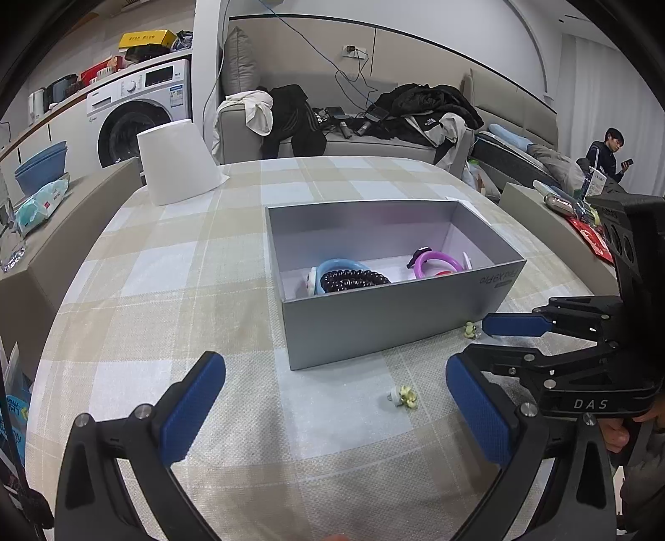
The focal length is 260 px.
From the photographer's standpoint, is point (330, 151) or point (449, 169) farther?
point (449, 169)

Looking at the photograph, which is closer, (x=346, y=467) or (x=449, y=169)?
(x=346, y=467)

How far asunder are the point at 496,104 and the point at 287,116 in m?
1.943

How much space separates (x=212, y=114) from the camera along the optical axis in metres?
0.999

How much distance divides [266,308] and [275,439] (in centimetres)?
9.9

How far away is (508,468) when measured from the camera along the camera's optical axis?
1.50 inches

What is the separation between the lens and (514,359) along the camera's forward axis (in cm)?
11.8

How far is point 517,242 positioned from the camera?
31.4cm

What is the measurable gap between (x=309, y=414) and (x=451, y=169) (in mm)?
1480

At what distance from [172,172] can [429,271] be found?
36.1 centimetres

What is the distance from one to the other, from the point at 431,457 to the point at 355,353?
8.2cm

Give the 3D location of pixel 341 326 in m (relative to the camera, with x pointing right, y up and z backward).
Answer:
(0.005, -0.029, -0.134)

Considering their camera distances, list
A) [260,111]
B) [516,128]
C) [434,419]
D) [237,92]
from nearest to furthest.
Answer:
[434,419] → [260,111] → [237,92] → [516,128]

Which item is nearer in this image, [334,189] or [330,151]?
[334,189]

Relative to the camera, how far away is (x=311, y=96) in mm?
1364

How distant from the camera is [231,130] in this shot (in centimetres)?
90.7

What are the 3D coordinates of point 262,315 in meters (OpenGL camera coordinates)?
(-0.052, -0.033, -0.185)

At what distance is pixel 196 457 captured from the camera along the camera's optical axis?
99mm

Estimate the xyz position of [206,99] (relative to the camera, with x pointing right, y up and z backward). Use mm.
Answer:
(-606, 836, -942)

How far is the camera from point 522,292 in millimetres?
226

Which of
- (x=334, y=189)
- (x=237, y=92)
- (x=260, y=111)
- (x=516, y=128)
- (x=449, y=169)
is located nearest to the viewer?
(x=334, y=189)

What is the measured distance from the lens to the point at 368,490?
0.315 ft

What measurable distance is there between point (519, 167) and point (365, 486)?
81.31 inches
